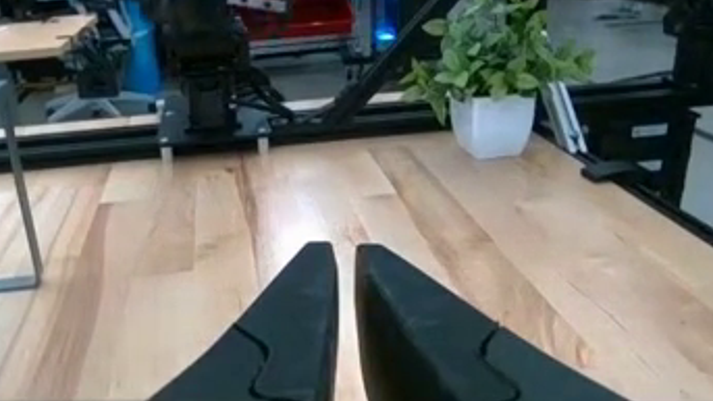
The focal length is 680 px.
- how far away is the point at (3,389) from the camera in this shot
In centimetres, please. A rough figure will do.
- It's 37 cm away.
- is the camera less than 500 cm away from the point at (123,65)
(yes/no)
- yes
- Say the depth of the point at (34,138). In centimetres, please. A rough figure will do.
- Depth: 75 cm.
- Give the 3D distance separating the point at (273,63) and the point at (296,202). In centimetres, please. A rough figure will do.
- ~405 cm
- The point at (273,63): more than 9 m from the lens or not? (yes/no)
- no
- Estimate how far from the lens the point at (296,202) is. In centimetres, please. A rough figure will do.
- Roughly 61 cm from the viewpoint.
